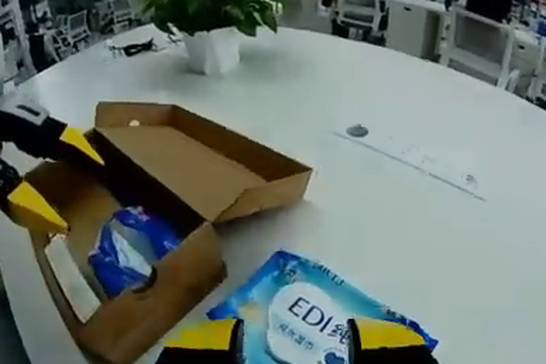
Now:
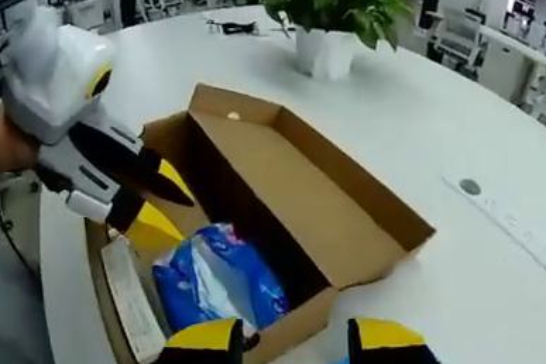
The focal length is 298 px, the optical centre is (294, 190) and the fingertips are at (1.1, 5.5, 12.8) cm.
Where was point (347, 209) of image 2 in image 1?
[231, 170]
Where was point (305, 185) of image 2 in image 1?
[195, 161]
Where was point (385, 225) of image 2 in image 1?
[264, 173]
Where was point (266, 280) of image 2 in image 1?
[169, 238]
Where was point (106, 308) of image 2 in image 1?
[53, 286]
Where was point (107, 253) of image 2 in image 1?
[50, 251]
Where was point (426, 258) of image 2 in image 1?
[315, 196]
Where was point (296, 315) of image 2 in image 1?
[183, 249]
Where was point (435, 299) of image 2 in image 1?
[328, 228]
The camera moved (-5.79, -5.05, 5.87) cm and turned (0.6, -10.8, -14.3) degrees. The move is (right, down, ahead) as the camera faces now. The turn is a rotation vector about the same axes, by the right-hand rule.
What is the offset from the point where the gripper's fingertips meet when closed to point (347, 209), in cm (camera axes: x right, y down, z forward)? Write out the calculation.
Match in image 1: (231, 170)
Lens distortion: small
Without the rotation = (231, 170) rotated by (-0.6, 10.8, 14.3) degrees = (294, 166)
Disparity in x = 294 − 347 = -53 px
Pixels from centre = 294 − 294 = 0 px
Depth = (focal length × move right − pixels from centre × move ahead) ÷ disparity = (298 × (-5.79) − 0 × 5.87) ÷ (-53) = (-1725.42 − 0) ÷ (-53) = -1725.42 ÷ (-53) = 32.6 cm
Right of the camera = (x − centre x) × depth ÷ focal length = (347 − 294) × 32.6 ÷ 298 = 5.8 cm
Down from the camera = (y − centre y) × depth ÷ focal length = (209 − 190) × 32.6 ÷ 298 = 2.1 cm
From the fingertips = (right, down, depth) − fingertips = (5.8, 2.1, 32.6) − (1.1, 5.5, 12.8) = (4.7, -3.4, 19.8) cm
Between the fingers? no
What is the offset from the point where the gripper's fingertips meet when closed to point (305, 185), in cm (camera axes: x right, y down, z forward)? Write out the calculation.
Match in image 1: (195, 161)
Lens distortion: too large to triangulate
Depth by eye ≈ 33.2 cm
Right of the camera = (x − centre x) × depth ÷ focal length = (305 − 294) × 33.2 ÷ 298 = 1.2 cm
Down from the camera = (y − centre y) × depth ÷ focal length = (185 − 190) × 33.2 ÷ 298 = -0.6 cm
From the fingertips = (right, down, depth) − fingertips = (1.2, -0.6, 33.2) − (1.1, 5.5, 12.8) = (0.1, -6.1, 20.4) cm
Between the fingers? no
